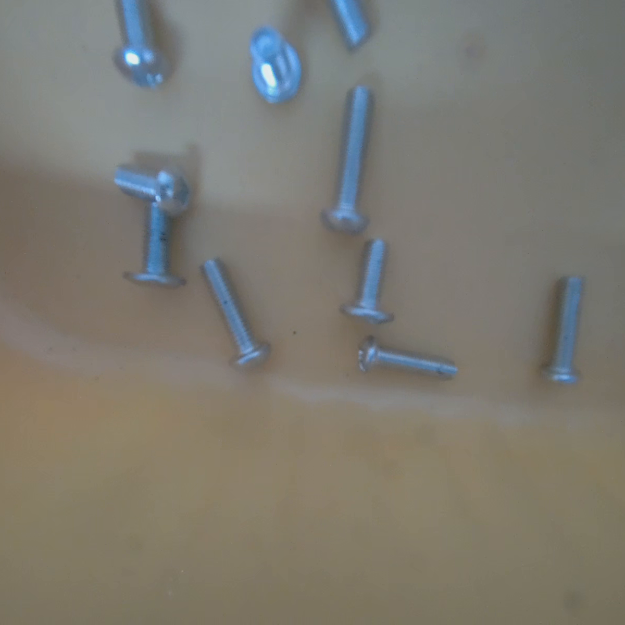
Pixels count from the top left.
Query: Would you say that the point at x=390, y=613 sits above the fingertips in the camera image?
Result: No.
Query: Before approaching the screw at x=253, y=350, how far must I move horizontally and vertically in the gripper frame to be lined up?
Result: It's 1.9 centimetres to the left and 4.3 centimetres up in the gripper's frame.
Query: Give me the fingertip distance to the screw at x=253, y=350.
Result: Looks like 5.0 centimetres.
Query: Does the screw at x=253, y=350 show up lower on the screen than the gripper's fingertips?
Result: No.
